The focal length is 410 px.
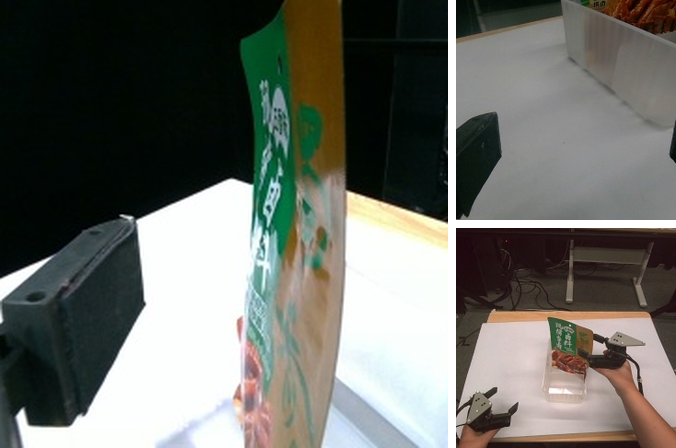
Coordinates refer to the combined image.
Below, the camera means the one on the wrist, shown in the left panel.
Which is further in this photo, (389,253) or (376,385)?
(389,253)

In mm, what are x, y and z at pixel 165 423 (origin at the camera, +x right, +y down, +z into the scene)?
(-39, 134, 279)

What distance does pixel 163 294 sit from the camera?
40.6 cm

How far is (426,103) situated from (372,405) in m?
1.376

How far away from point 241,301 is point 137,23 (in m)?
1.002

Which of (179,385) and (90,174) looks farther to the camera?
(90,174)

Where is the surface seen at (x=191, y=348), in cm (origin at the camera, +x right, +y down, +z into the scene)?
(-2.6, 10.1, 33.4)

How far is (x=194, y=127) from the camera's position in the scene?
131.7 centimetres

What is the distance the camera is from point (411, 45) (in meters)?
0.995

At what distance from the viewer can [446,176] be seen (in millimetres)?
1611

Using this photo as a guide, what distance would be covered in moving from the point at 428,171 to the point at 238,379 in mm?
1444

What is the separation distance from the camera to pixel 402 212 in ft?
1.592

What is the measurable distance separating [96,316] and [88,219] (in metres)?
1.215

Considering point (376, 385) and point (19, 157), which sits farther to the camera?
point (19, 157)

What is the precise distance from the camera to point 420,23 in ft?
4.035

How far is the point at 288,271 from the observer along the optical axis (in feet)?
0.402

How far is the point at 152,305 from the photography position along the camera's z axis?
1.290 ft
